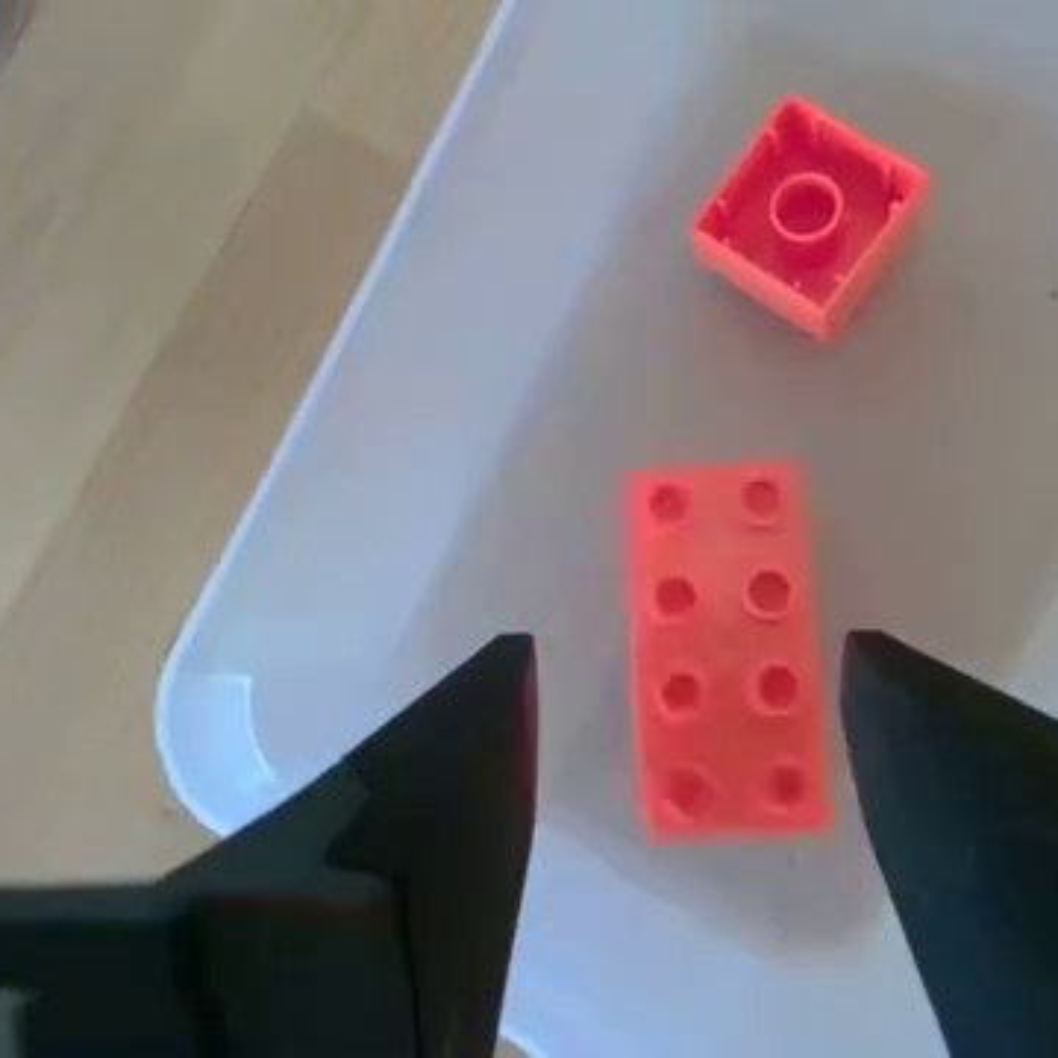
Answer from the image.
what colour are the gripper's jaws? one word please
black

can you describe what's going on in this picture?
two toy bricks are lying in a pale plastic tray on a wooden surface, one with its studs up and the other flipped over. the dark jaws of a gripper are open on either side of the longer brick.

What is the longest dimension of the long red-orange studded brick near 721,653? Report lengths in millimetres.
approximately 64 mm

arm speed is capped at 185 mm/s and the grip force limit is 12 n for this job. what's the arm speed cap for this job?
the arm speed is capped at 185 mm/s.

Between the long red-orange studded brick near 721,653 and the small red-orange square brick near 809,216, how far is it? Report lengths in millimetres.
approximately 86 mm

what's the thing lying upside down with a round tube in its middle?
a square toy building brick

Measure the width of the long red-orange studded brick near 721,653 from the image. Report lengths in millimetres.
approximately 33 mm

